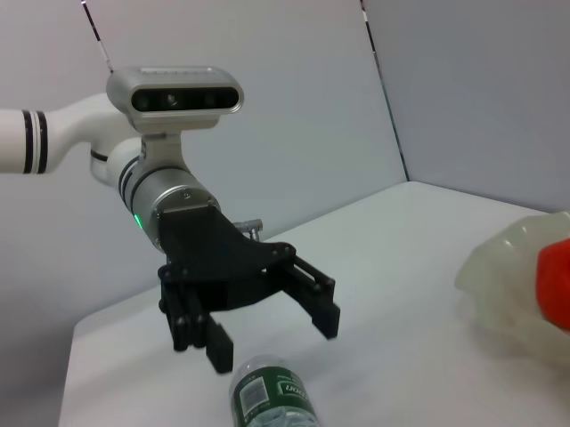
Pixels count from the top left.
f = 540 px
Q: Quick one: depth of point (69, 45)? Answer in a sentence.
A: It's 76.2 centimetres away.
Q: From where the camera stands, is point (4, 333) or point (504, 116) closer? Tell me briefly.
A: Point (504, 116), it seems.
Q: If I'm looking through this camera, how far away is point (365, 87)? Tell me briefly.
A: Close to 89.2 centimetres.
